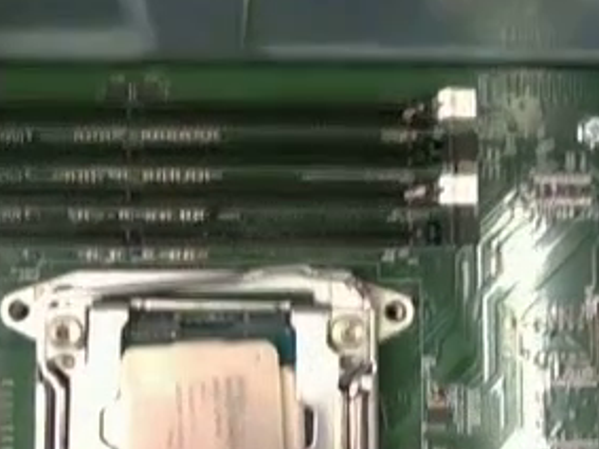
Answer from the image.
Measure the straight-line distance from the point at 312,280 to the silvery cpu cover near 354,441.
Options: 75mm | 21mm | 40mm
40mm
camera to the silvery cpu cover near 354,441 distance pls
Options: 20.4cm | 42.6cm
20.4cm
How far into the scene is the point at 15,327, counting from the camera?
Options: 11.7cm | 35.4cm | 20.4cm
20.4cm
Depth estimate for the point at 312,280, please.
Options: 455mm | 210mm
210mm
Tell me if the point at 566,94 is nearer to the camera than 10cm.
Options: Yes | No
No
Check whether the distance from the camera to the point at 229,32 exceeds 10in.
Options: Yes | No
No
